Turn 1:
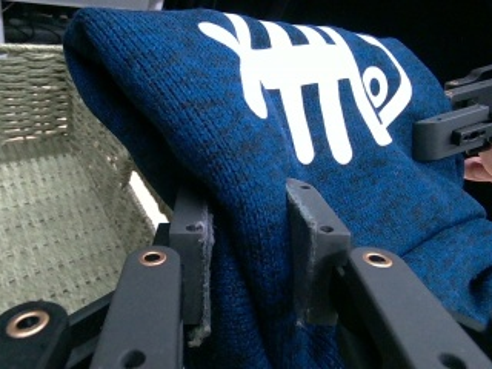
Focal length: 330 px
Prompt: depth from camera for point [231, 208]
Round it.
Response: 0.09 metres

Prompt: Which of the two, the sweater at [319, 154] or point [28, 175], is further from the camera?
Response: Point [28, 175]

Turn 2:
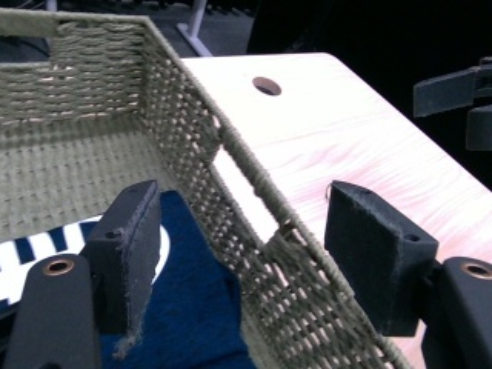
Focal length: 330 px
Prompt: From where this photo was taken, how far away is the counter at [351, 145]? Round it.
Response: 0.51 metres

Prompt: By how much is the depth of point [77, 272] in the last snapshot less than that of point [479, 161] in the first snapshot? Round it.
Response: 0.21 metres

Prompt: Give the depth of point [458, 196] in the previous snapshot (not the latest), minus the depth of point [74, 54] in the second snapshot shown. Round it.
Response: -0.09 metres

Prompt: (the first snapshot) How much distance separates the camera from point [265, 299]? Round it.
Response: 0.09 metres

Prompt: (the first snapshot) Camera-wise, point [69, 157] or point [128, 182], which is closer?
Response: Point [128, 182]

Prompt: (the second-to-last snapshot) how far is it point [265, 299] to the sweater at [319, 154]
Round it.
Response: 0.07 metres

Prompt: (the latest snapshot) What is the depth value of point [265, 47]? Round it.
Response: 1.69 metres

